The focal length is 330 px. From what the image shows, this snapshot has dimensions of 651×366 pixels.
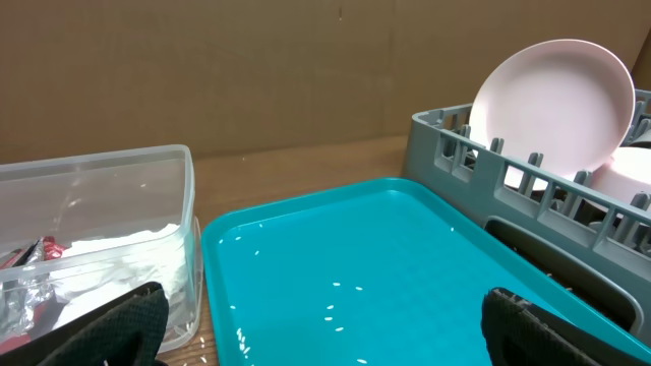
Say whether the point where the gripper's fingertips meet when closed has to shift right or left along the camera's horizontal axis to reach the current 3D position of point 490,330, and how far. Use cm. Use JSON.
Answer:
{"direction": "right", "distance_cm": 4.7}

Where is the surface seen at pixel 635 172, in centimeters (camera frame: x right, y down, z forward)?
(31.9, -1.2, 33.8)

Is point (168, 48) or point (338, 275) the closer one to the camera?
point (338, 275)

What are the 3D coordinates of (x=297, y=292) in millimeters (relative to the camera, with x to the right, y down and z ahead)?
(-28, 103, 314)

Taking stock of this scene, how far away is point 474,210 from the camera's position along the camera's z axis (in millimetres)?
400

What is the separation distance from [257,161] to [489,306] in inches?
20.33

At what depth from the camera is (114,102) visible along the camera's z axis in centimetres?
50.6

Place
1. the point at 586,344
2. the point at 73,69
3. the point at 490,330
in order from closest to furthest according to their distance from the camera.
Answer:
the point at 586,344 → the point at 490,330 → the point at 73,69

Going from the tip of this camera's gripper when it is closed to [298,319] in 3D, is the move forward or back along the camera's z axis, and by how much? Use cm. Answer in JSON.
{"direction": "forward", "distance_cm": 19.3}

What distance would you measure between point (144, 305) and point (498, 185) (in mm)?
372

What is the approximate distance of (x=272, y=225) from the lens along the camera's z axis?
1.340 feet

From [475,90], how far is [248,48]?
467 millimetres

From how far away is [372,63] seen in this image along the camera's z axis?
59.6 cm

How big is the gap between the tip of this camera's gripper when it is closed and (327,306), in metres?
0.219

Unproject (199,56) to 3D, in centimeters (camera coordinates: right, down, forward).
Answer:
(-19.7, -19.8, 51.0)

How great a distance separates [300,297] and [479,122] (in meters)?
0.334

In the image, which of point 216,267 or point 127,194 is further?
point 127,194

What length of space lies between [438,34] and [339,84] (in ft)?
0.689

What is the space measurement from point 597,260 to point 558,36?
0.604m

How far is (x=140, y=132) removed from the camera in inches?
21.19

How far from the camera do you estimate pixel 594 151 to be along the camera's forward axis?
1.192 ft

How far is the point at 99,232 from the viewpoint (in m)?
0.374

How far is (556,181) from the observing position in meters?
0.310

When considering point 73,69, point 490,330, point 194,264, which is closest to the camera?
point 490,330

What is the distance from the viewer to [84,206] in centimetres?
35.7

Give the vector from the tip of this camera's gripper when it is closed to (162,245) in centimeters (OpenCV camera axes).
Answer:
(-11.9, 1.1, 14.4)

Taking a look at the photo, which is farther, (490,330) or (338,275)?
(338,275)
